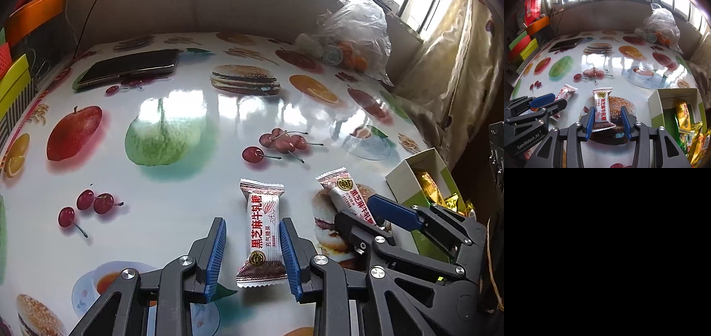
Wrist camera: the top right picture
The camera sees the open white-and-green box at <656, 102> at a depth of 10 centimeters.
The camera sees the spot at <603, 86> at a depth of 15 centimeters.
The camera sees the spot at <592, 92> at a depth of 15 centimeters.
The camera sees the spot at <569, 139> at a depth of 5 centimeters.
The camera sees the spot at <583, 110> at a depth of 13 centimeters.
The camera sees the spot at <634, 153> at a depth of 8 centimeters.
